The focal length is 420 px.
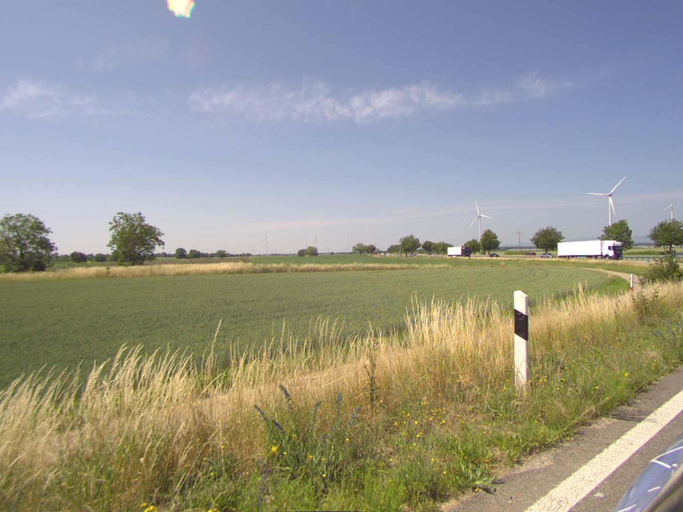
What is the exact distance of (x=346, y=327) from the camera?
1773 cm

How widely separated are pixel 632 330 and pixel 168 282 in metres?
39.3

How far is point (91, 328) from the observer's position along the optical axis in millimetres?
18800

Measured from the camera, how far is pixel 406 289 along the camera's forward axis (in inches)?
1327

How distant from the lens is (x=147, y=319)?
67.7 ft

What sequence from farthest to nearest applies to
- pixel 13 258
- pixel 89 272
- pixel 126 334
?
pixel 13 258, pixel 89 272, pixel 126 334

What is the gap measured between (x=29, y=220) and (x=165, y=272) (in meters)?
41.4

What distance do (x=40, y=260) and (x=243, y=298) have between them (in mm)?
66346

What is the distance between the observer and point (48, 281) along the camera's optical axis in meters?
45.9

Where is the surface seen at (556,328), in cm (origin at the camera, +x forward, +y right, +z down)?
(775, 385, 125)

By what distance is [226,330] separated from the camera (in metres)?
17.8

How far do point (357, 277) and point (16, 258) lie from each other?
70706mm

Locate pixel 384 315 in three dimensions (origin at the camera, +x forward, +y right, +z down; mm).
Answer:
(20712, 2066, 2796)

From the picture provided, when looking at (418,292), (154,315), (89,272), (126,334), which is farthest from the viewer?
(89,272)

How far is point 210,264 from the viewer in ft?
207

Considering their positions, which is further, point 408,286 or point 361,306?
point 408,286

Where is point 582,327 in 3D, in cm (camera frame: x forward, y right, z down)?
(831, 460, 131)

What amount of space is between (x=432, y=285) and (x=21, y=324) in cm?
2815

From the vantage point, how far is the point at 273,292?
32.3m

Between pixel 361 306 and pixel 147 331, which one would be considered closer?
pixel 147 331

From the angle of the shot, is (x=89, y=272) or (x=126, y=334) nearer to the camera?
(x=126, y=334)

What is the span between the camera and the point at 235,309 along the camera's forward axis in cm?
2363

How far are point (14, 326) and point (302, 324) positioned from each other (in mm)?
13979
